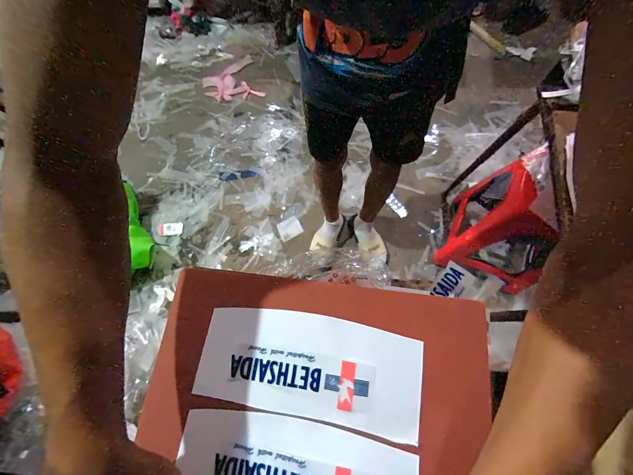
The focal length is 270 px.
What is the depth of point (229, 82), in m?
1.518
